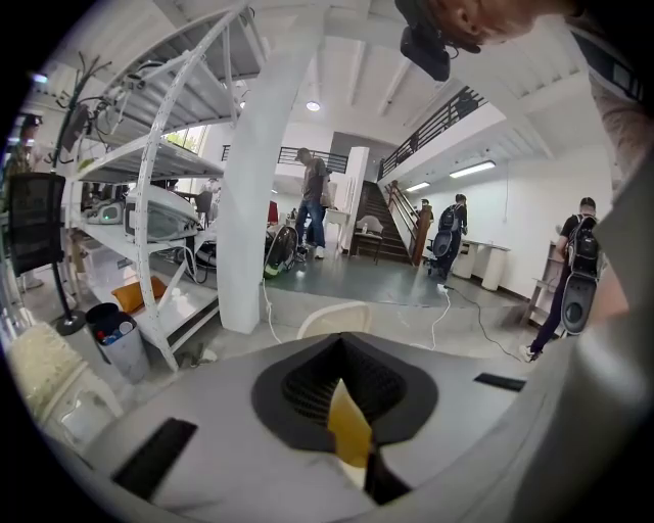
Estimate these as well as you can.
### How far apart are the spot at (x=215, y=323) and the spot at (x=427, y=137) in real space, point to point, in centimeters? Roughly is fine. Spell it out.
Four hundred seventy-two centimetres

### Checking: how far is the spot at (x=215, y=323) from my camera right now, in centimeters? Roughly is fine. Spell it out.
Eighty-one centimetres

### Could you check if the spot at (x=411, y=147) is closer to the camera than 200 centimetres? Write 1 for yes and 0 for no.
0

### Depth check: which is nearer the camera, the spot at (x=334, y=257) or the spot at (x=427, y=137)?
The spot at (x=334, y=257)

### Tell me how far into the scene the spot at (x=432, y=280) sits, measured from the camera. (in centimeters) Roughly is fine. Spell it out.
One hundred eighty-six centimetres

### Distance of the spot at (x=234, y=280) from the lens, in centimeters? Roughly is fine. Spell it out.
Seventy-six centimetres

